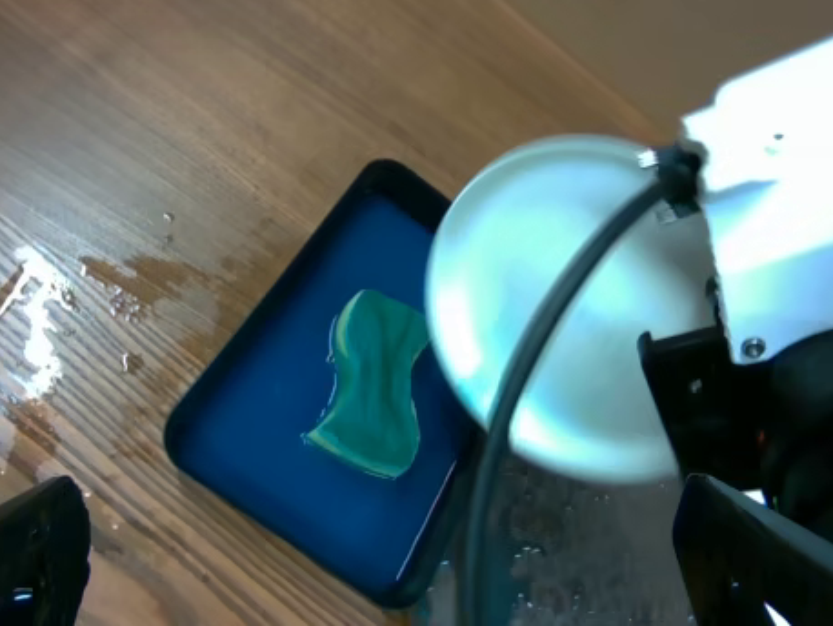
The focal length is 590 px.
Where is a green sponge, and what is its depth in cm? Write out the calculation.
Pixel: (368, 428)
Opposite edges: (354, 466), (398, 302)
Size in the image = √((398 - 354)² + (466 - 302)²) = 170 px
Actual size ≈ 11.5 cm
Distance from the camera = focal length × actual size / size in the image = 590 × 11.5 / 170 = 39.9 cm
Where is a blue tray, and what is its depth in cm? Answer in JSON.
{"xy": [368, 525], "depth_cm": 38.7}
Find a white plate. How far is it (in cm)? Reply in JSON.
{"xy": [533, 206], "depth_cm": 29.1}
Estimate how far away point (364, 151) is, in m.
0.49
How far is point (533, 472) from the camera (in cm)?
44.4
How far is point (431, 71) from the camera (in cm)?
55.5
